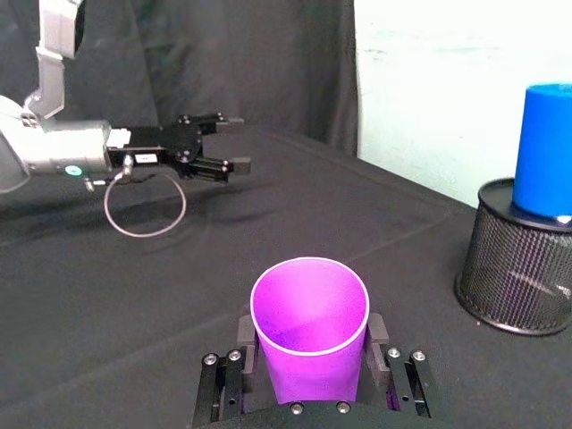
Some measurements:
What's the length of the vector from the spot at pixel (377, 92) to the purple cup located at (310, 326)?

87.1 centimeters

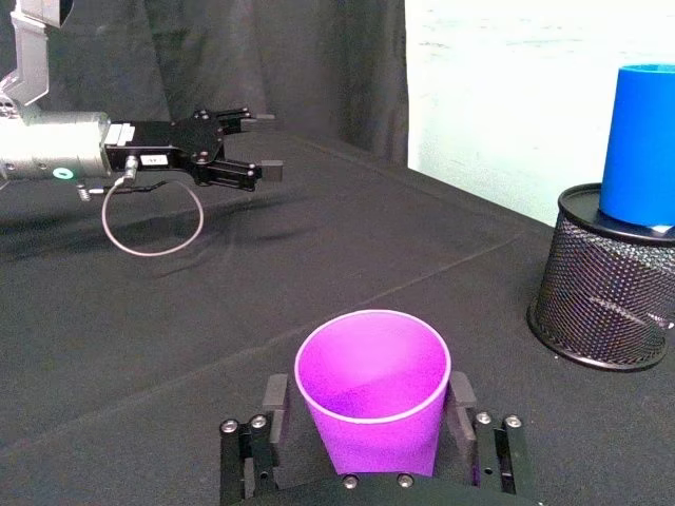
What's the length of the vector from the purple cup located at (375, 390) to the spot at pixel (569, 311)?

16.2 centimeters

